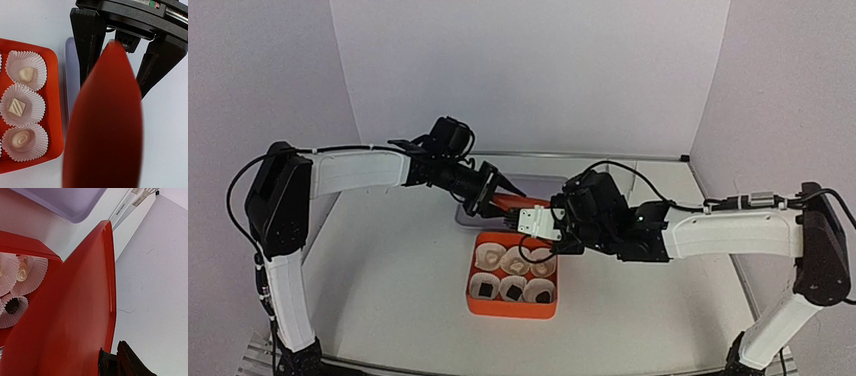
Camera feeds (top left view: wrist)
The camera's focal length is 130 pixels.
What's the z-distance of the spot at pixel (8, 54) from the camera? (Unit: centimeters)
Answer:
The spot at pixel (8, 54) sits about 19.0 centimeters away.
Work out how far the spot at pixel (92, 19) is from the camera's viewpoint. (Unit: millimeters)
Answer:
It's 83 millimeters away.
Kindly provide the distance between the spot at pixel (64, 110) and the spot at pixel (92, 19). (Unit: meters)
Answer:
The distance is about 0.234 meters.
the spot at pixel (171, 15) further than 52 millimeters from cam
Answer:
yep
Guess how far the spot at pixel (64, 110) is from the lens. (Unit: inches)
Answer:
11.4 inches from the camera.
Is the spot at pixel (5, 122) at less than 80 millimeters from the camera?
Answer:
nope
